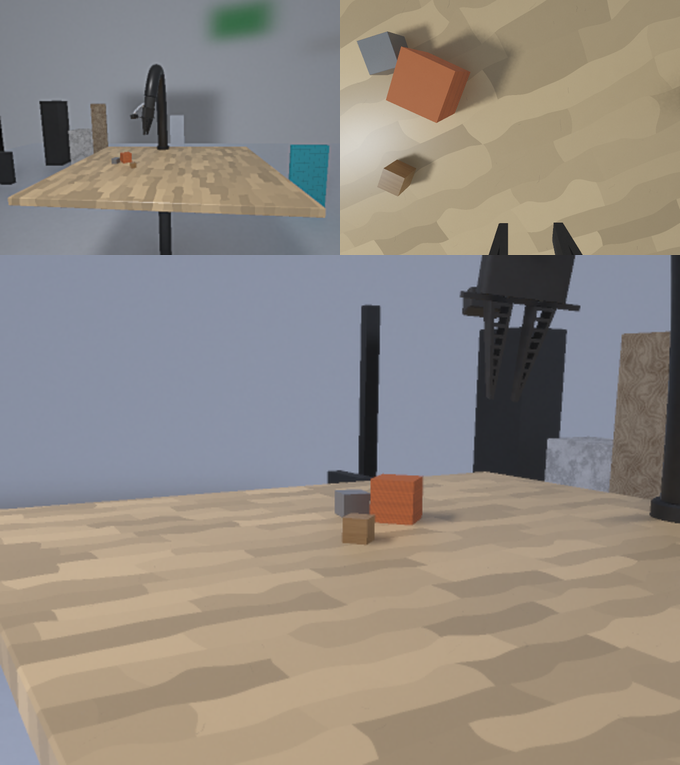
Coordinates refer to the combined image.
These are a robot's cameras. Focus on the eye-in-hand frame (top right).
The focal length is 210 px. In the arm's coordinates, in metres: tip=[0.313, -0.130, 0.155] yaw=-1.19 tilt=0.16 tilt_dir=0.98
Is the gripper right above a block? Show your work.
Block: pixel (396, 177)
Where the gripper would land: (529, 143)
Gap right in the image ≈ -0.142 m
Gap up in the image ≈ -0.034 m
Image right, in the arm's axes = (cos(yaw), sin(yaw)) = (cos(-1.19), sin(-1.19)) = (0.372, -0.928)
Image up, in the arm's axes = (-sin(yaw), cos(yaw)) = (0.928, 0.372)
Move = gap right · image right + gap up · image up = -0.142 · (0.372, -0.928) + (-0.034) · (0.928, 0.372) = (-0.084, 0.119) m
Target = tip + move = (0.313, -0.130) + (-0.084, 0.119) = (0.229, -0.011) m
Distance to move = √((-0.084)² + 0.119²) = 0.146 m
Lined up (within 0.02 m)? 0.146 ≥ 0.02, so no
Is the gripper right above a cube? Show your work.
Cube: pixel (426, 84)
Where the gripper would land: (529, 143)
Gap right in the image ≈ -0.087 m
Gap up in the image ≈ 0.066 m
Image right, in the arm's axes = (cos(yaw), sin(yaw)) = (cos(-1.19), sin(-1.19)) = (0.372, -0.928)
Image up, in the arm's axes = (-sin(yaw), cos(yaw)) = (0.928, 0.372)
Move = gap right · image right + gap up · image up = -0.087 · (0.372, -0.928) + 0.066 · (0.928, 0.372) = (0.029, 0.105) m
Target = tip + move = (0.313, -0.130) + (0.029, 0.105) = (0.342, -0.025) m
Distance to move = √(0.029² + 0.105²) = 0.109 m
Lined up (within 0.02 m)? 0.109 ≥ 0.02, so no
